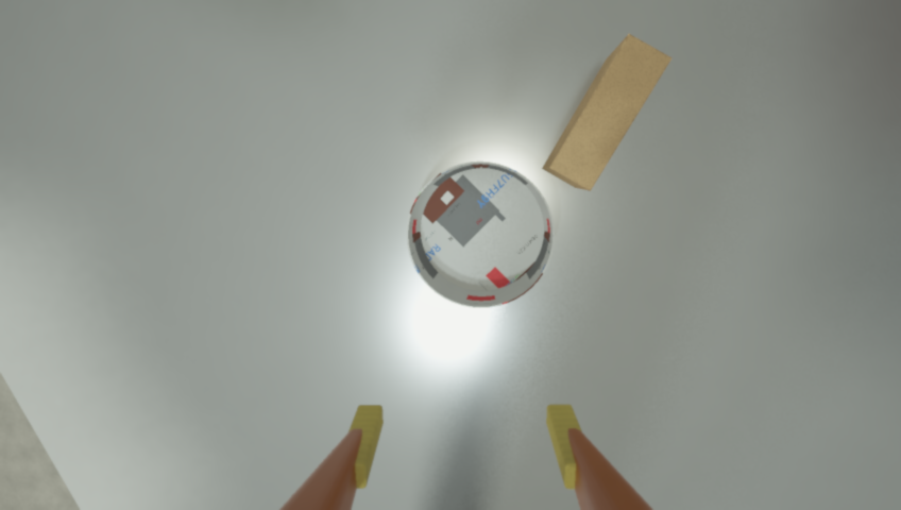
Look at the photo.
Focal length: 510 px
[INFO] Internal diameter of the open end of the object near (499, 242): 4 inches
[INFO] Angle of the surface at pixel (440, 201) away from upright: 90°
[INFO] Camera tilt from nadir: 11°
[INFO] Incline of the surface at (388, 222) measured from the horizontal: 0°
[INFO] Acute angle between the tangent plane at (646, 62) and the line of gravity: 90°
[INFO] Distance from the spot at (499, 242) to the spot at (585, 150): 4 inches
